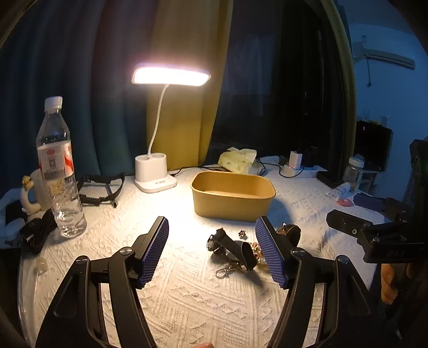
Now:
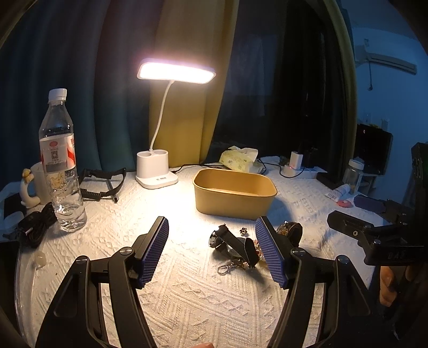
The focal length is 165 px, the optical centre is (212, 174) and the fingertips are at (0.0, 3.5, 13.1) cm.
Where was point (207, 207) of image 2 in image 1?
[206, 210]
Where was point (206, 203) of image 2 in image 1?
[204, 206]
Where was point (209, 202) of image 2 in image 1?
[207, 205]
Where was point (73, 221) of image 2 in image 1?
[73, 227]
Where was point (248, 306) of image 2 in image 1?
[246, 310]
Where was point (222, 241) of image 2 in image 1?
[220, 245]
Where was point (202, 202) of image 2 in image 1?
[201, 205]
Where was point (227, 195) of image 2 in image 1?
[225, 198]
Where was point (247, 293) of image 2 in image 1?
[245, 296]
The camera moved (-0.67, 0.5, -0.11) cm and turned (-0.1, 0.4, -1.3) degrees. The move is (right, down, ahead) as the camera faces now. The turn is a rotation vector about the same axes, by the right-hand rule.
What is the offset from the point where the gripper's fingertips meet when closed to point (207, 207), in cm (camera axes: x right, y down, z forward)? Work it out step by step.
Match in image 1: (206, 210)
Lens distortion: small
With the camera's turn undone = (206, 210) rotated by (0.1, -0.4, 1.3) degrees = (204, 210)
Disparity in x = 204 - 207 = -3 px, too small to triangulate
Depth ≈ 30.3 cm
Right of the camera = (x - centre x) × depth / focal length = (207 - 212) × 30.3 / 165 = -0.9 cm
Down from the camera = (y - centre y) × depth / focal length = (207 - 174) × 30.3 / 165 = 6.1 cm
Offset = (right, down, depth) - fingertips = (-0.9, 6.1, 30.3) - (0.0, 3.5, 13.1) = (-0.9, 2.6, 17.2) cm
Between the fingers? no
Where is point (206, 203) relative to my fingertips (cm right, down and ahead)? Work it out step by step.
Match in image 1: (204, 206)
Lens distortion: small
With the camera's turn undone = (204, 206) rotated by (0.1, -0.4, 1.3) degrees = (202, 206)
Disparity in x = 202 - 206 = -4 px, too small to triangulate
Depth ≈ 30.1 cm
Right of the camera = (x - centre x) × depth / focal length = (206 - 212) × 30.1 / 165 = -1.1 cm
Down from the camera = (y - centre y) × depth / focal length = (203 - 174) × 30.1 / 165 = 5.3 cm
Offset = (right, down, depth) - fingertips = (-1.1, 5.3, 30.1) - (0.0, 3.5, 13.1) = (-1.1, 1.8, 17.0) cm
Between the fingers? no
